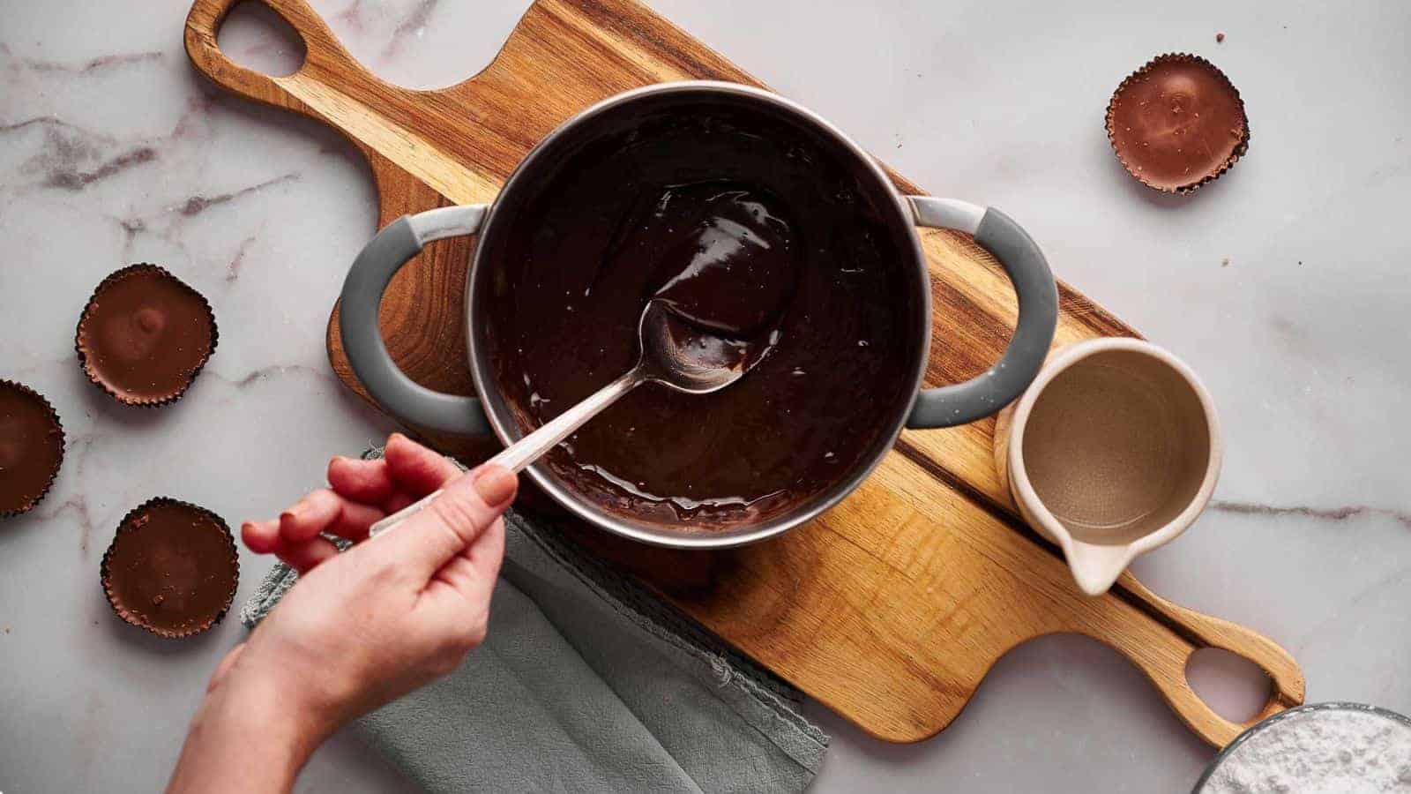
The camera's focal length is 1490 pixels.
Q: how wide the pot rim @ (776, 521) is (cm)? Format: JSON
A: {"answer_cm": 17}
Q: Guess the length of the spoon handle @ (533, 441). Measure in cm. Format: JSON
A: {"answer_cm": 11}
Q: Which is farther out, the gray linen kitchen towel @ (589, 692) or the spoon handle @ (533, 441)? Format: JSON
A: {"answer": "gray linen kitchen towel"}
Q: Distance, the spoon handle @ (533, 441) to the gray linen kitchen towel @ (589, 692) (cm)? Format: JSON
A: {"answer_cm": 15}
